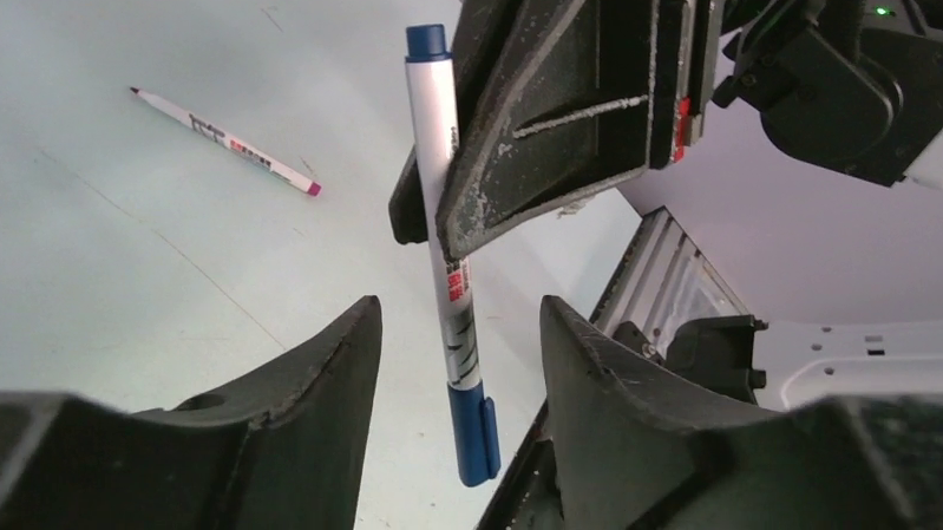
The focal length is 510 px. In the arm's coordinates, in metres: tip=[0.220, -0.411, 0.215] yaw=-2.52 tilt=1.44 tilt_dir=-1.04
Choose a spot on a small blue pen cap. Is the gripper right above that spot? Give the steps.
Small blue pen cap: at (425, 37)
Going straight down, the gripper lands at: (268, 425)
Error right in the image: about -0.042 m (measured in the arm's xy plane; from this camera angle, the point appears right of the landing spot)
Error up in the image: about 0.036 m
Image right, in the arm's axes = (cos(yaw), sin(yaw)) = (cos(-2.52), sin(-2.52)) = (-0.813, -0.582)
Image up, in the arm's axes = (-sin(yaw), cos(yaw)) = (0.582, -0.813)
Move = error right * image right + error up * image up = -0.042 * (-0.813, -0.582) + 0.036 * (0.582, -0.813) = (0.055, -0.005) m
New position = tip + move = (0.220, -0.411) + (0.055, -0.005) = (0.275, -0.416) m
Length of the move = sqrt(0.055^2 + (-0.005)^2) = 0.055 m
Lined up (within 0.02 m)? 0.055 >= 0.02, so no
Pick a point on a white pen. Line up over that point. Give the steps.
White pen: at (191, 122)
Going straight down, the gripper lands at: (268, 425)
Error right in the image: about -0.090 m
Error up in the image: about 0.185 m
Image right, in the arm's axes = (cos(yaw), sin(yaw)) = (cos(-2.52), sin(-2.52)) = (-0.813, -0.582)
Image up, in the arm's axes = (-sin(yaw), cos(yaw)) = (0.582, -0.813)
Move = error right * image right + error up * image up = -0.090 * (-0.813, -0.582) + 0.185 * (0.582, -0.813) = (0.181, -0.098) m
New position = tip + move = (0.220, -0.411) + (0.181, -0.098) = (0.401, -0.509) m
Length of the move = sqrt(0.181^2 + (-0.098)^2) = 0.206 m
Already lined up (within 0.02 m)? 0.206 >= 0.02, so no
